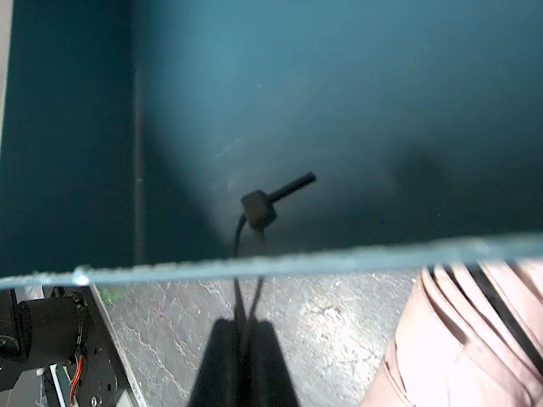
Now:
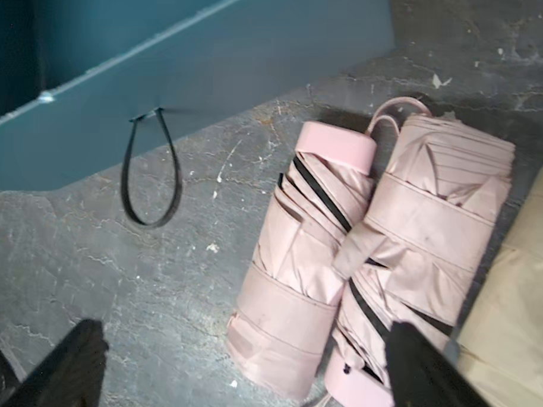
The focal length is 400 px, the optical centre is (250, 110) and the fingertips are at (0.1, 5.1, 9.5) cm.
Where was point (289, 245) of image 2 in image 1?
[443, 369]
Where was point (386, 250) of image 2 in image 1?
out of view
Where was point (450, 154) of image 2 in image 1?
out of view
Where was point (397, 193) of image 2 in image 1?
out of view
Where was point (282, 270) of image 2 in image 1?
[430, 401]
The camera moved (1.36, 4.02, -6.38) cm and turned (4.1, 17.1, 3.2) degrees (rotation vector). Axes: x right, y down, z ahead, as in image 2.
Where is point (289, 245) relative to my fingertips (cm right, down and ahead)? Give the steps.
Same point in image 1: (443, 369)
Lens distortion: small
Corrected for the turn = (443, 369) rotated by (-4.1, -17.1, -3.2) degrees = (330, 376)
Parallax in y = 376 - 245 = 131 px
Pixels from centre = 376 - 110 = 266 px
Depth = (focal length * move down - pixels from centre * move ahead) / parallax = (400 * 4.02 - 266 * (-6.38)) / 131 = (1608 - (-1697.08)) / 131 = 3305.08 / 131 = 25.2 cm
Right of the camera ~ 2.5 cm
Down from the camera ~ 8.0 cm
Offset = (right, down, depth) - fingertips = (2.5, 8.0, 25.2) - (0.1, 5.1, 9.5) = (2.4, 2.9, 15.7) cm
Between the fingers? no
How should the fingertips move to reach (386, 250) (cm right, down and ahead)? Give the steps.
Same point in image 1: out of view, so can't triangulate
Estimated depth ~ 23.1 cm
Right of the camera ~ 7.9 cm
Down from the camera ~ 7.6 cm
Offset = (right, down, depth) - fingertips = (7.9, 7.6, 23.1) - (0.1, 5.1, 9.5) = (7.8, 2.5, 13.6) cm
Between the fingers? no
